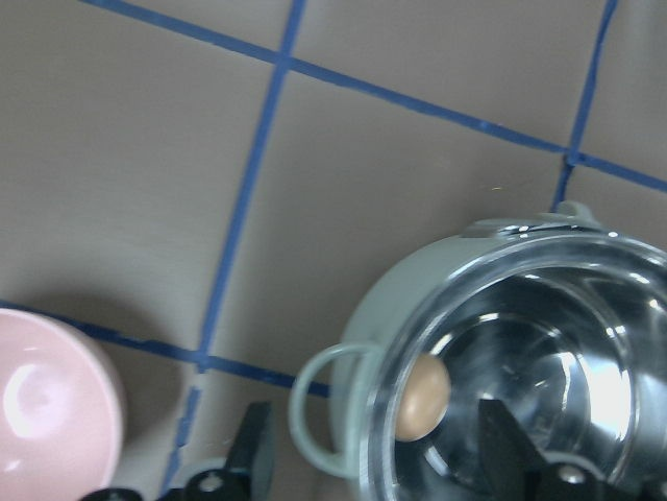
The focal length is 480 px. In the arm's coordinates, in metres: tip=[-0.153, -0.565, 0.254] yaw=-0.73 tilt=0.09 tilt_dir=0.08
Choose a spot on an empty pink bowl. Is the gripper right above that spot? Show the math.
Empty pink bowl: pixel (46, 402)
Where the gripper would land: (332, 308)
Error right in the image ≈ -0.217 m
Error up in the image ≈ -0.060 m
Image right, in the arm's axes = (cos(yaw), sin(yaw)) = (cos(-0.73), sin(-0.73)) = (0.745, -0.667)
Image up, in the arm's axes = (-sin(yaw), cos(yaw)) = (0.667, 0.745)
Move = error right × image right + error up × image up = -0.217 × (0.745, -0.667) + (-0.060) × (0.667, 0.745) = (-0.202, 0.100) m
Goal = tip + move = (-0.153, -0.565) + (-0.202, 0.100) = (-0.355, -0.465) m
Length of the move = √((-0.202)² + 0.100²) = 0.225 m
Lined up (within 0.02 m)? 0.225 ≥ 0.02, so no
